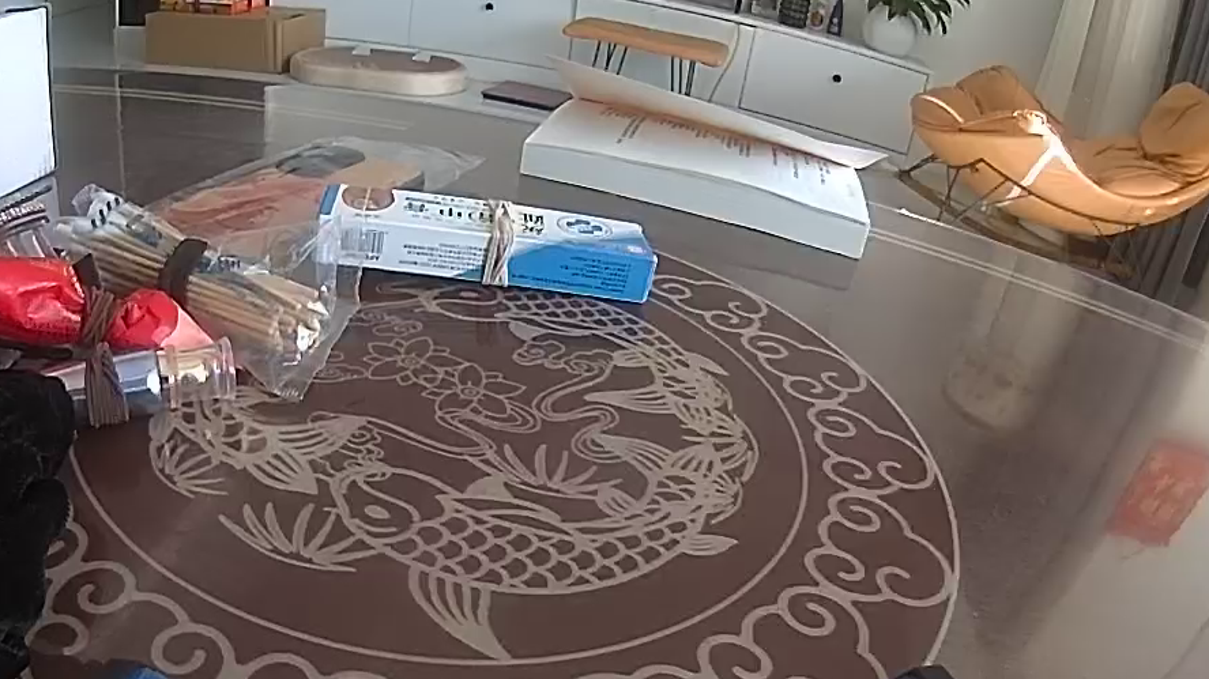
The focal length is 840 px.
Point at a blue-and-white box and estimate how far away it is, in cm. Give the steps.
Pixel: (372, 227)
Edge pixels: (319, 220), (656, 263)
Size in pixels = √((656 − 319)² + (263 − 220)²) = 340 px
Real size ≈ 13.8 cm
Distance from the camera = focal length × real size / size in pixels = 840 × 13.8 / 340 = 34.1 cm
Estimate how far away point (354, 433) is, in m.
0.255
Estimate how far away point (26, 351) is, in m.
0.234
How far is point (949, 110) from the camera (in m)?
1.873
